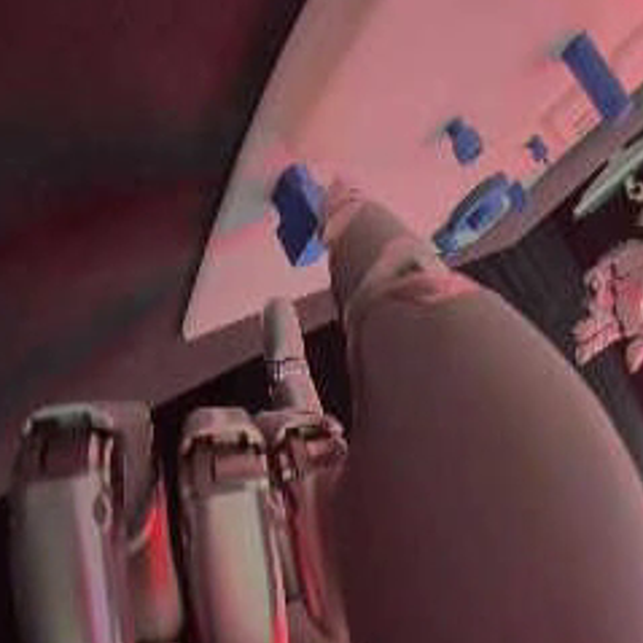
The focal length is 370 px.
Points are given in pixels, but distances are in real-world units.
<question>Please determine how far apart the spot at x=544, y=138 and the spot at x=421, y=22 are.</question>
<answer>245 mm</answer>
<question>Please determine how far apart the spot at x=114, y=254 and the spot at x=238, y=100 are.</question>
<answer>60 mm</answer>
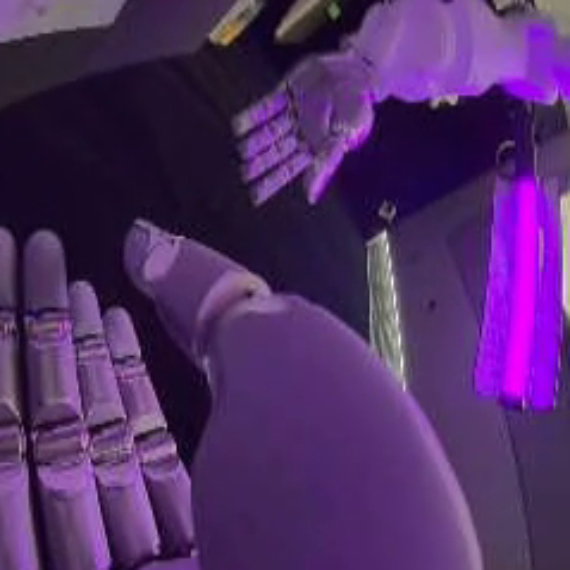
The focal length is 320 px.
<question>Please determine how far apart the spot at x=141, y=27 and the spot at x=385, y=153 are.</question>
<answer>2324 mm</answer>
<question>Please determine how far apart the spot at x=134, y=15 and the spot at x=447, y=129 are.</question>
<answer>2574 mm</answer>
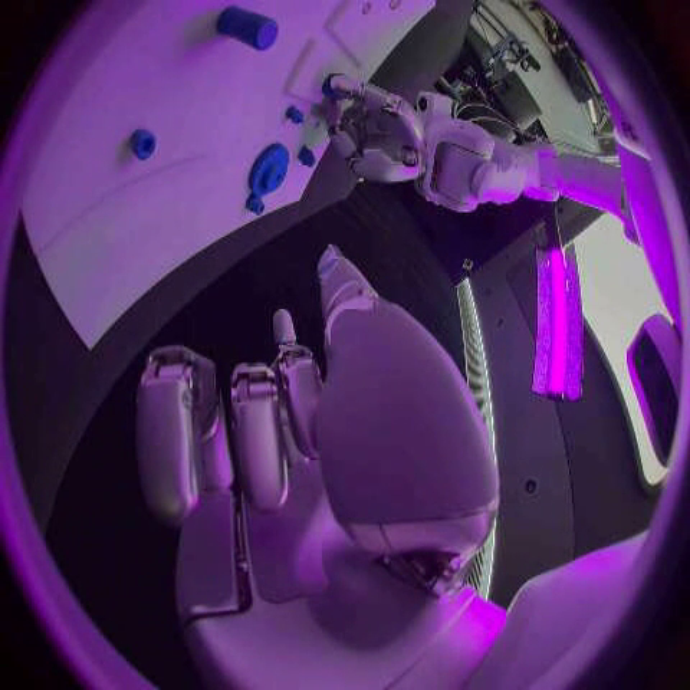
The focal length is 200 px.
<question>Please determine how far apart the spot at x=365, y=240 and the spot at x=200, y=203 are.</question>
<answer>1300 mm</answer>
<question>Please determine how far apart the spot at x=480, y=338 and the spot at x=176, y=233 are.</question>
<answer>2056 mm</answer>
